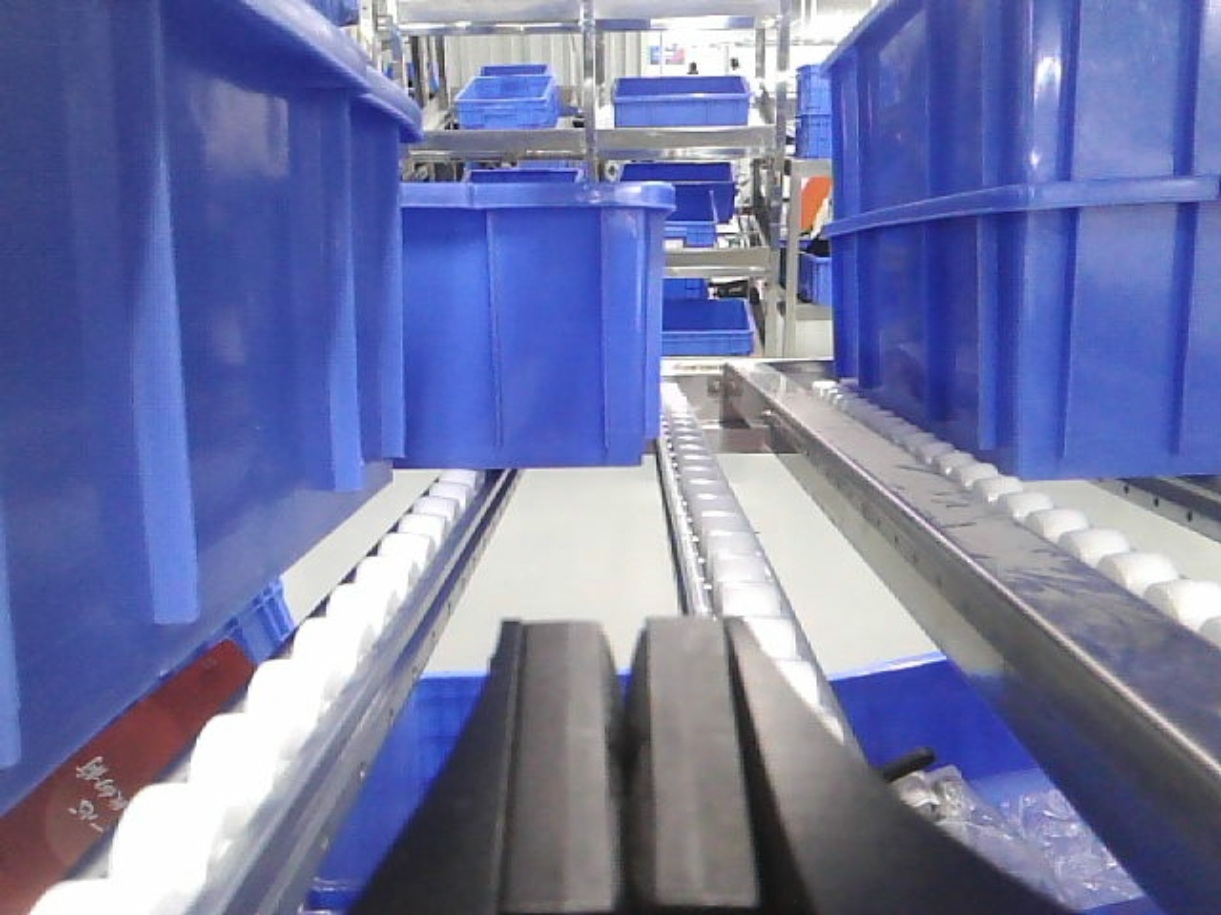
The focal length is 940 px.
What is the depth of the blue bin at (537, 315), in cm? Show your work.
True size ~ 16.8 cm
Endpoints: (537, 185), (537, 466)
Size in pixels = 466 - 185 = 281 px
Distance = focal length * true size / size in pixels = 940 * 16.8 / 281 = 56.2 cm
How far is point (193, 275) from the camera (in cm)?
24.0
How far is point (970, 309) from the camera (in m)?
0.597
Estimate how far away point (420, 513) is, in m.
0.503
